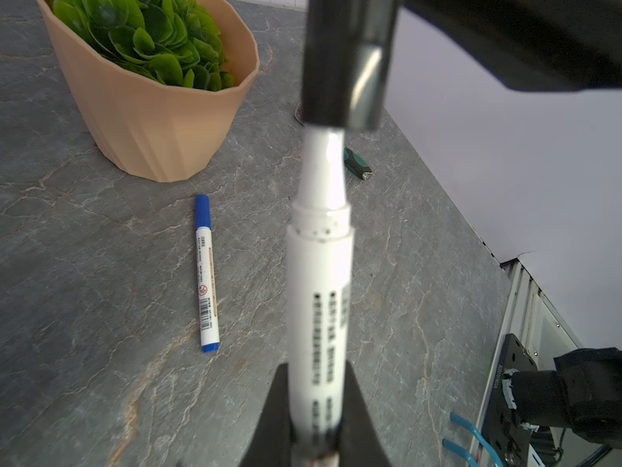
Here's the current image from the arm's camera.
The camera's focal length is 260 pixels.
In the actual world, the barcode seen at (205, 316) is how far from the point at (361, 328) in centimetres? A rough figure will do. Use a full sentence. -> The 3D distance between the barcode seen at (205, 316) and the point at (361, 328) comes to 18 centimetres.
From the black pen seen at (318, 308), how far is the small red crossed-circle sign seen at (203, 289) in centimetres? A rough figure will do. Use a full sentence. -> The 3D distance between the black pen seen at (318, 308) and the small red crossed-circle sign seen at (203, 289) comes to 20 centimetres.
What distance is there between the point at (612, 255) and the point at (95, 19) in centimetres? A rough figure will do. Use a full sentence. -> A string stretched from the point at (612, 255) to the point at (95, 19) would measure 81 centimetres.
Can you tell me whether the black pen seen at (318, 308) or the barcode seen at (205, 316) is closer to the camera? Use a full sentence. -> Between the black pen seen at (318, 308) and the barcode seen at (205, 316), the lens is nearest to the black pen.
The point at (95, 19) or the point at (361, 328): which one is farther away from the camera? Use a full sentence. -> Ranking the point at (95, 19) and the point at (361, 328) by depth, the farther comes out as the point at (361, 328).
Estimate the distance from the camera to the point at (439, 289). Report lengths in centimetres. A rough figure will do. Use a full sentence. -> The range from the camera to the point at (439, 289) is 41 centimetres.
